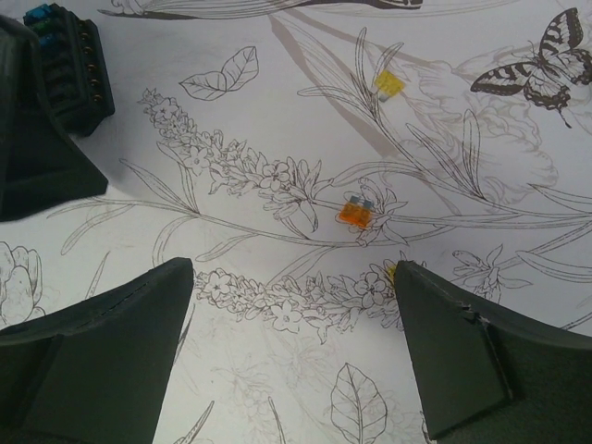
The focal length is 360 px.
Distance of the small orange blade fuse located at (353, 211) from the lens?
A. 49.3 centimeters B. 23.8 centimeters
B
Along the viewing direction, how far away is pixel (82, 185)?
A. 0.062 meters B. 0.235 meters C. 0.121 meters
B
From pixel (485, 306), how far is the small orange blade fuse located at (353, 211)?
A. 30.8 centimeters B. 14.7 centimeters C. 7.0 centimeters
B
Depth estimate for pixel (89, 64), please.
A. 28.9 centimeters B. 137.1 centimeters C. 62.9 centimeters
A
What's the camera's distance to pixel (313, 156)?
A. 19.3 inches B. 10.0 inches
B
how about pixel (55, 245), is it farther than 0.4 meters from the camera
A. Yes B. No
B
